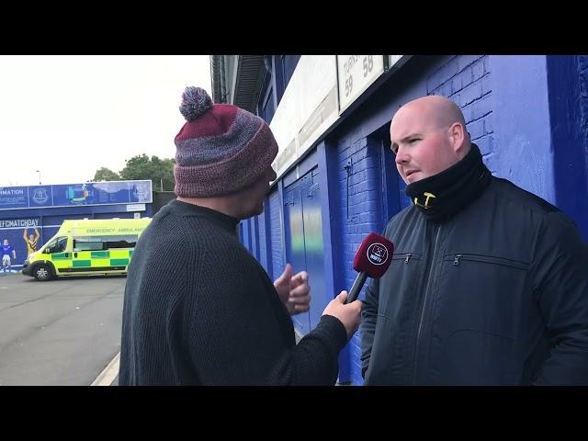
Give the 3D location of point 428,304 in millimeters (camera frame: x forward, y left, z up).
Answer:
(1717, -458, -286)

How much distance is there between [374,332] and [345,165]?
3194 millimetres

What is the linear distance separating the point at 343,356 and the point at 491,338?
12.9 feet

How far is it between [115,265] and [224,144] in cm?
2369

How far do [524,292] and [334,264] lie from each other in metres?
3.91

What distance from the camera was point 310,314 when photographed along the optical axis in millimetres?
7609

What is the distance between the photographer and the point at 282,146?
934cm

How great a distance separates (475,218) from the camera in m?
1.69

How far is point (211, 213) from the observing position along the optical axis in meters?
1.48

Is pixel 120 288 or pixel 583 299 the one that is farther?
pixel 120 288

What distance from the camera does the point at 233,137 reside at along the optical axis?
4.93 feet

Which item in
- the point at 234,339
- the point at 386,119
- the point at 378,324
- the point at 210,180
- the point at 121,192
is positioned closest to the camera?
the point at 234,339

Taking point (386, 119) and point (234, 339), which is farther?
point (386, 119)

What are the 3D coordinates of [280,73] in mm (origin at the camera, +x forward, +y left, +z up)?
(10234, 270, 2970)

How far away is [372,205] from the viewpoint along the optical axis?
4273mm

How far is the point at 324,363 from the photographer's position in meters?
1.38

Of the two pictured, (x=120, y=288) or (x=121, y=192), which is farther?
(x=121, y=192)

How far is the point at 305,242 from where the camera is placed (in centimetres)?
774

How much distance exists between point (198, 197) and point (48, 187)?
113 feet

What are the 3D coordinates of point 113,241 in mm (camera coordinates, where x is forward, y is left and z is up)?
(23672, 8464, -969)

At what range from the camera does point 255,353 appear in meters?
1.27

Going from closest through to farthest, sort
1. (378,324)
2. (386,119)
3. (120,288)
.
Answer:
1. (378,324)
2. (386,119)
3. (120,288)

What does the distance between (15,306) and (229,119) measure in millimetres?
15627
